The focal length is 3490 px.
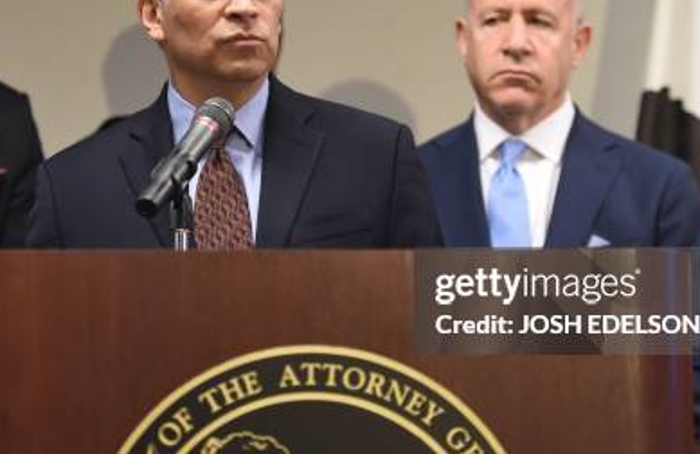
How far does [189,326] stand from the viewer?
401cm

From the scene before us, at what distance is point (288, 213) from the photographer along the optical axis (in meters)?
5.35

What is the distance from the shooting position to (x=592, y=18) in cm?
1029

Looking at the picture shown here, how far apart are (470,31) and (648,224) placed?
778 mm

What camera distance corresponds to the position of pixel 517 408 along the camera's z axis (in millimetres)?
3997

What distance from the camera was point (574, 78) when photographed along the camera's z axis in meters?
10.3

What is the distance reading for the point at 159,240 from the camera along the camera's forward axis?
16.9ft

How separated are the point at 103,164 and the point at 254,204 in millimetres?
259

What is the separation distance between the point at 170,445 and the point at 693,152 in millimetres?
5816

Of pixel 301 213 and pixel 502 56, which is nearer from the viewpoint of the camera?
pixel 301 213

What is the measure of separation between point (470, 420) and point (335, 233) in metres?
1.43

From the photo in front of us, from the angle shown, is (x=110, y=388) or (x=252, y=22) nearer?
(x=110, y=388)

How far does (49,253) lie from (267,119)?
1576mm

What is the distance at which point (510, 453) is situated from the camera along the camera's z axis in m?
3.99

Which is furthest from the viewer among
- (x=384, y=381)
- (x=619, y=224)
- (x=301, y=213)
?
(x=619, y=224)

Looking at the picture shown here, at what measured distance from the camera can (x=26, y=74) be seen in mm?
10337

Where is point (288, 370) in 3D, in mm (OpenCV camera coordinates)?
(-70, 164, 3990)

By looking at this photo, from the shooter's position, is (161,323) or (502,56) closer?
(161,323)

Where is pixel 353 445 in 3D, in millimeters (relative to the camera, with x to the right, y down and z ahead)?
(4, 250, 3988)

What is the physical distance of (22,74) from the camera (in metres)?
10.3

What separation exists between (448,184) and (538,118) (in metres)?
0.25

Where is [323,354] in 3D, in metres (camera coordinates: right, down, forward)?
(-0.03, 0.14, 3.99)

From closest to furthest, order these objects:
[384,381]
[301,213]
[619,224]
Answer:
[384,381], [301,213], [619,224]
